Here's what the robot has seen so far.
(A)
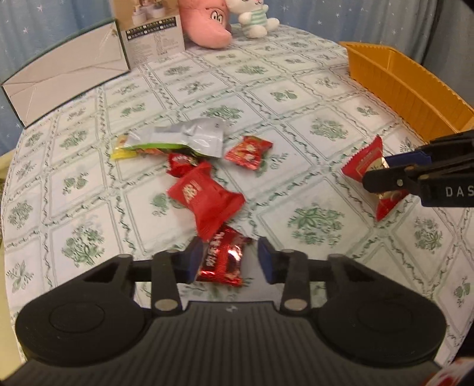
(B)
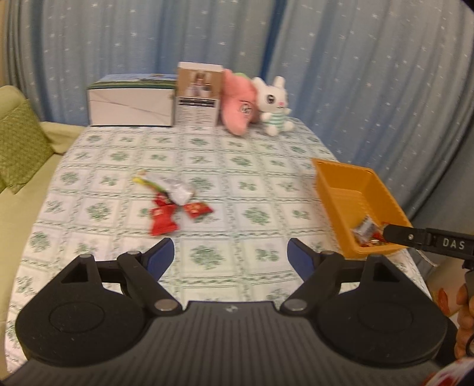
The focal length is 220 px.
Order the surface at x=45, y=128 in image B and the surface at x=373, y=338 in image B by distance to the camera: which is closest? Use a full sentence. Comparing how far the surface at x=45, y=128 in image B and the surface at x=373, y=338 in image B are from the camera, the nearer is the surface at x=373, y=338 in image B.
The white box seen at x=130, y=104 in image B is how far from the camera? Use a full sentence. The white box seen at x=130, y=104 in image B appears at a camera distance of 57.9 cm.
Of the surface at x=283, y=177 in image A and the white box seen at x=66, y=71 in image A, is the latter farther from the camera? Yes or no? Yes
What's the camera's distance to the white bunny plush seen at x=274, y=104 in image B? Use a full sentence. From where the picture was taken, the white bunny plush seen at x=274, y=104 in image B is about 65.4 cm away.
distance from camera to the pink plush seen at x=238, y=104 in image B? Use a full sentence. Along the camera's viewing axis, the pink plush seen at x=238, y=104 in image B is 67.1 cm out.
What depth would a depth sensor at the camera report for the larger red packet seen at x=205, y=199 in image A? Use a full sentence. Measured from the camera, the larger red packet seen at x=205, y=199 in image A is 17.8 cm away.
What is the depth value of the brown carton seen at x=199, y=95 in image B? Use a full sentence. Looking through the camera, the brown carton seen at x=199, y=95 in image B is about 62.6 cm away.
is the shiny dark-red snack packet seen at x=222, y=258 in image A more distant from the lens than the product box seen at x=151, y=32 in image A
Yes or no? No
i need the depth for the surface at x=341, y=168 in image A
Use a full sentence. The surface at x=341, y=168 in image A appears at a camera distance of 22.1 cm.
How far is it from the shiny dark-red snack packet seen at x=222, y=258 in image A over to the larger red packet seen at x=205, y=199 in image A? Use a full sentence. The estimated distance from the larger red packet seen at x=205, y=199 in image A to the shiny dark-red snack packet seen at x=222, y=258 in image A is 5.0 cm.
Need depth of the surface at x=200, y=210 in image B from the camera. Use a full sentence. The surface at x=200, y=210 in image B has a depth from the camera of 40.3 cm.
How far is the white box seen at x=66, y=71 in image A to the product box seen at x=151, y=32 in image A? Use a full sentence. Taking depth into account, the white box seen at x=66, y=71 in image A and the product box seen at x=151, y=32 in image A are 19.8 cm apart.
